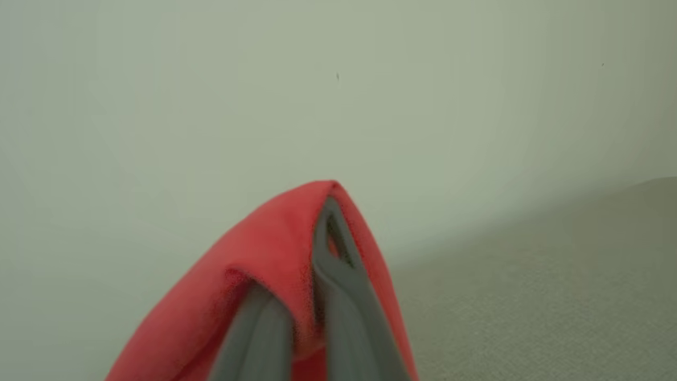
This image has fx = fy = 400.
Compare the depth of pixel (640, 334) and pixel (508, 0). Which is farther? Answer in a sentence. Checking pixel (640, 334) against pixel (508, 0), the farther from the camera turns out to be pixel (508, 0).
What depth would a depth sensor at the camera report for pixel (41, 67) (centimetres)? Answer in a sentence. From the viewpoint of this photo, pixel (41, 67) is 30.9 cm away.
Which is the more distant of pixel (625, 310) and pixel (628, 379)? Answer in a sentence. In terms of distance to the camera, between pixel (625, 310) and pixel (628, 379) the larger belongs to pixel (625, 310).
